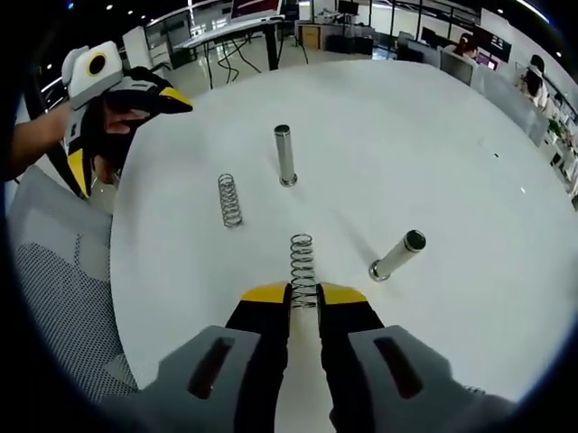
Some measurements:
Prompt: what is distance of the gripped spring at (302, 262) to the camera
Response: Roughly 13.8 centimeters from the viewpoint.

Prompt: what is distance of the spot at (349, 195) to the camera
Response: Roughly 17.4 centimeters from the viewpoint.

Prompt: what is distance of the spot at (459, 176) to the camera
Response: Roughly 18.9 centimeters from the viewpoint.

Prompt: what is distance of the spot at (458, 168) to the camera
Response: Roughly 20.0 centimeters from the viewpoint.

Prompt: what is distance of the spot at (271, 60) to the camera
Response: Roughly 64.1 centimeters from the viewpoint.

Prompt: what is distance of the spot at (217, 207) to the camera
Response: Roughly 17.2 centimeters from the viewpoint.

